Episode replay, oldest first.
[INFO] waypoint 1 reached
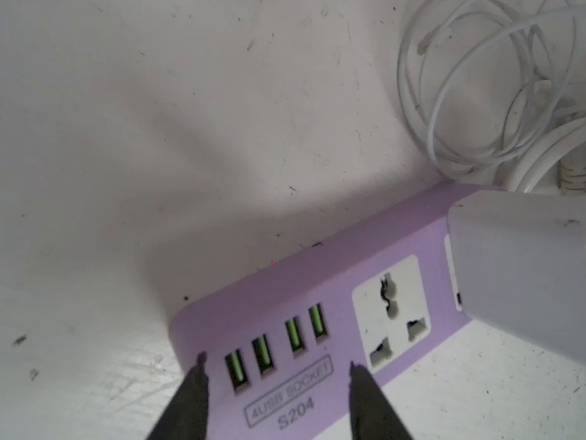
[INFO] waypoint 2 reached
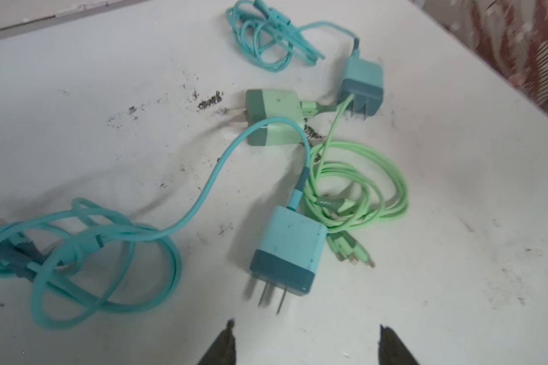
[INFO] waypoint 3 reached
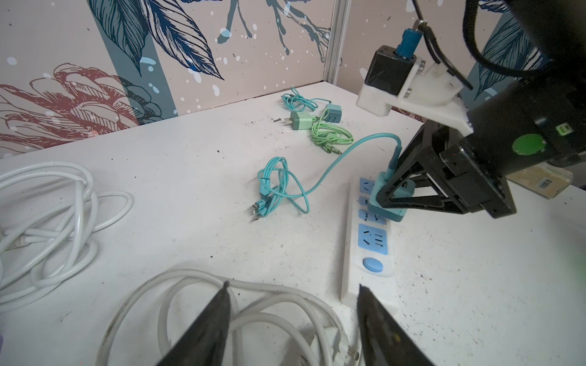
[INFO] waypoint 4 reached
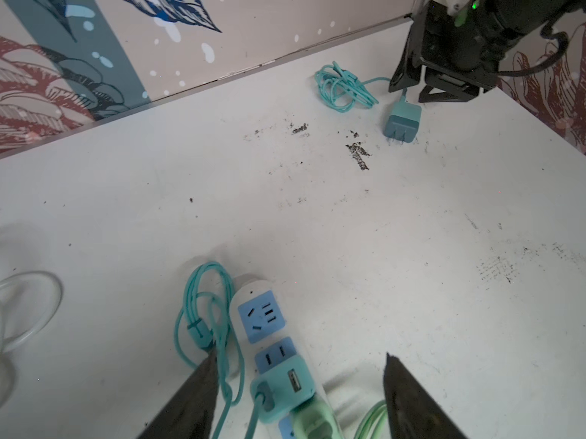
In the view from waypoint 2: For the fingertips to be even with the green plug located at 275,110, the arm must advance 17 centimetres.
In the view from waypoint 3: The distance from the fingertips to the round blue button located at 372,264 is 16 centimetres.
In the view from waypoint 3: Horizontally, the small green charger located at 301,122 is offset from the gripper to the right.
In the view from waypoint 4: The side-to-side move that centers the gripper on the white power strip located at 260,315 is 3 centimetres to the left.
